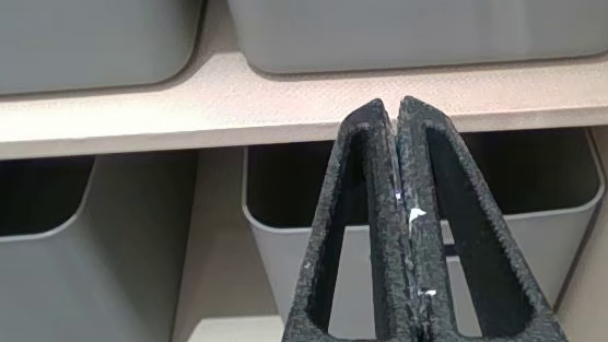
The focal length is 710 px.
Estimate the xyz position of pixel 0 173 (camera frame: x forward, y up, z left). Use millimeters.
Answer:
(788, -2, 336)

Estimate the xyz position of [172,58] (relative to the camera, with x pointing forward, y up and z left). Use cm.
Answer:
(40.8, 6.5, 7.7)

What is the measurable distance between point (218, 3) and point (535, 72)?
0.207 metres

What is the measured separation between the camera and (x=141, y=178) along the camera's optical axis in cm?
64.7

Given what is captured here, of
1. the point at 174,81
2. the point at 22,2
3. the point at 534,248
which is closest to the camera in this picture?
the point at 22,2

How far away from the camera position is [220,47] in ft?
1.442

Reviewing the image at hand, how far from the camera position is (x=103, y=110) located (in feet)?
1.367

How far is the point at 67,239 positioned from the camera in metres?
0.511

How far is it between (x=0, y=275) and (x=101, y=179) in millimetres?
104

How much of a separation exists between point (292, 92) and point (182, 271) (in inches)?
17.66

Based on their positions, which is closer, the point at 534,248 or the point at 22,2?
the point at 22,2

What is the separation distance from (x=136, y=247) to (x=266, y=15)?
32.5 centimetres

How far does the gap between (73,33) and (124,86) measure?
0.153 ft

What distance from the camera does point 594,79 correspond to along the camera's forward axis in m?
0.394

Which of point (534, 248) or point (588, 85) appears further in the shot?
point (534, 248)

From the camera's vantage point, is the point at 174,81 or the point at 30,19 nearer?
the point at 30,19

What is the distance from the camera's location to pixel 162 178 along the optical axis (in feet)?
2.365

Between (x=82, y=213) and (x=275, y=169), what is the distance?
159 millimetres

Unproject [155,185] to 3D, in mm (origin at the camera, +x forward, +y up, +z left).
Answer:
(691, -14, 145)

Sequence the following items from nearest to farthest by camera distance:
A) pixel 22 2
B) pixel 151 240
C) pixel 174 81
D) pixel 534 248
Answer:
pixel 22 2
pixel 174 81
pixel 534 248
pixel 151 240

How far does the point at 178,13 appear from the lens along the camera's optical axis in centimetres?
39.2

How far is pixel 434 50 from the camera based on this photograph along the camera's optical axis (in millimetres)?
391

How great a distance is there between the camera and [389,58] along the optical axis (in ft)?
1.301
